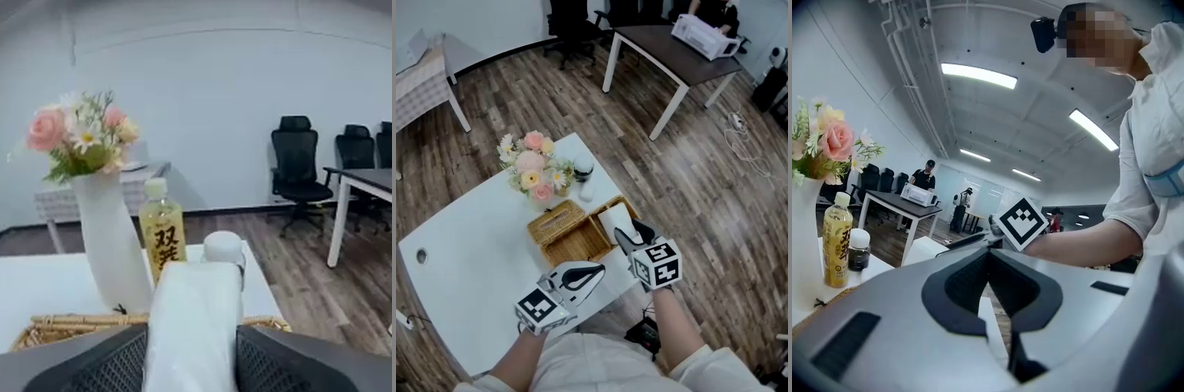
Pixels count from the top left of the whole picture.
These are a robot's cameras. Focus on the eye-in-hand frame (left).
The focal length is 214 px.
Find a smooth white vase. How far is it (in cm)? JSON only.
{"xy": [108, 241], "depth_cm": 29.9}
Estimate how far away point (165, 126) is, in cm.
214.0
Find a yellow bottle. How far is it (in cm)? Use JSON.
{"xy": [162, 232], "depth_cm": 28.8}
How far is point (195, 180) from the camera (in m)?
2.365
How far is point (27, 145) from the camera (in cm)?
18.3
